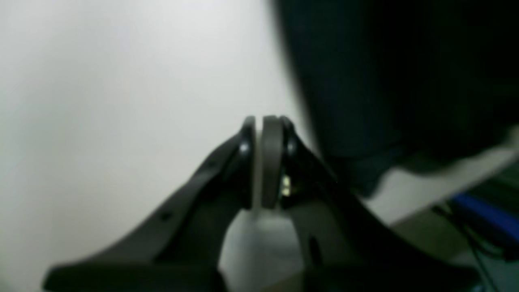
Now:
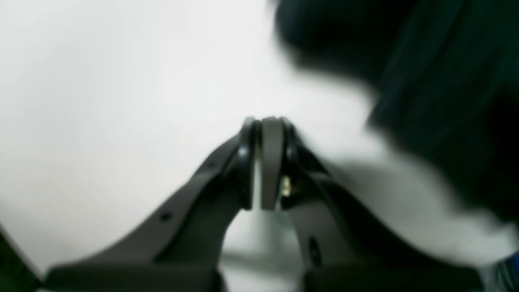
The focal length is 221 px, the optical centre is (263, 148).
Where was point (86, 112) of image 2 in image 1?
[35, 57]
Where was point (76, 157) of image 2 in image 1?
[14, 120]
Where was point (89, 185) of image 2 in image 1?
[26, 159]
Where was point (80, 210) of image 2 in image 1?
[9, 200]
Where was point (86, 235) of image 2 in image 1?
[15, 241]
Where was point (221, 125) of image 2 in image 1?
[196, 66]
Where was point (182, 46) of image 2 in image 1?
out of view
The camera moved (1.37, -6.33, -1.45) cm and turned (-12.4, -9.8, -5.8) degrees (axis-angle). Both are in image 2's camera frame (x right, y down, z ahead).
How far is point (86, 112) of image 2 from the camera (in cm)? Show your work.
Same point in image 1: (35, 57)
Lens distortion: too large to triangulate
Depth: about 13.4 cm
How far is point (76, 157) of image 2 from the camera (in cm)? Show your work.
Same point in image 1: (14, 120)
Lens distortion: too large to triangulate
Depth: about 15.0 cm
